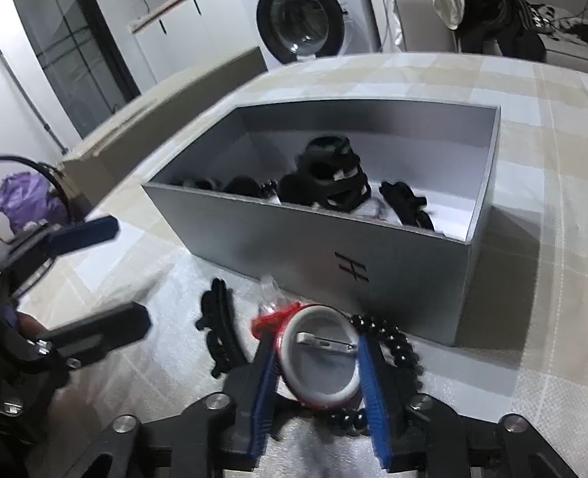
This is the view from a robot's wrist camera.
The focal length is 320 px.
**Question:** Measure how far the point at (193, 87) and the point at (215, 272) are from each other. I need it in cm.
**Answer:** Close to 46.2 cm.

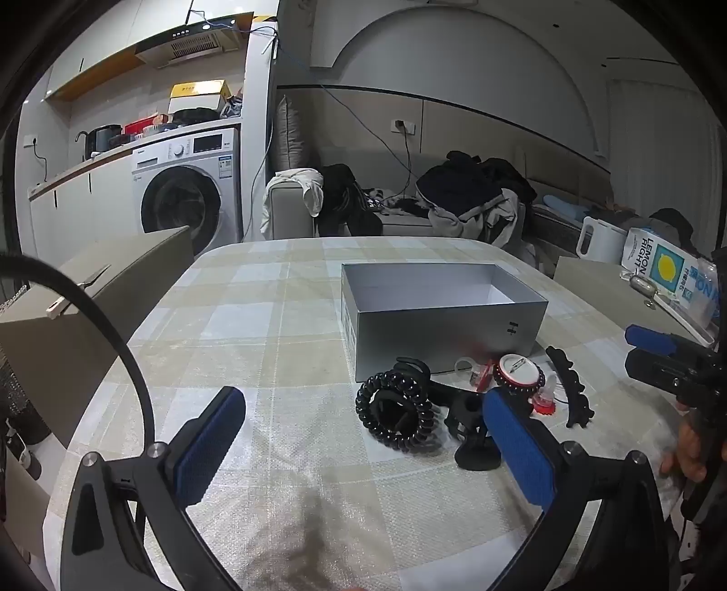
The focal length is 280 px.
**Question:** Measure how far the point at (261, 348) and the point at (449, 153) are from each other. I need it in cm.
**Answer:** Close to 153.4 cm.

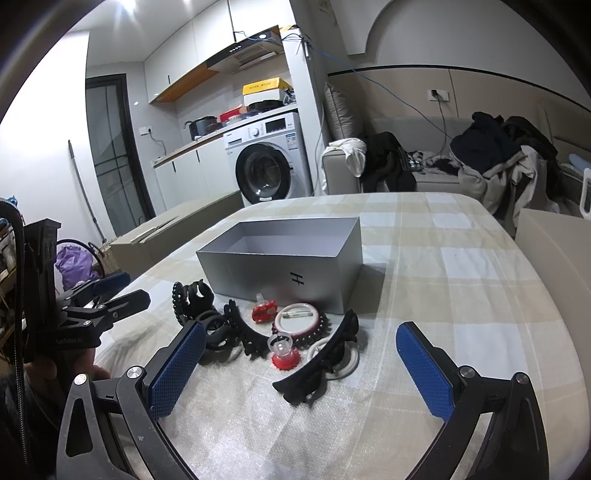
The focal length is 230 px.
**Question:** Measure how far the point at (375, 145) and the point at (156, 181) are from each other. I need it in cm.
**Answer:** Close to 220.2 cm.

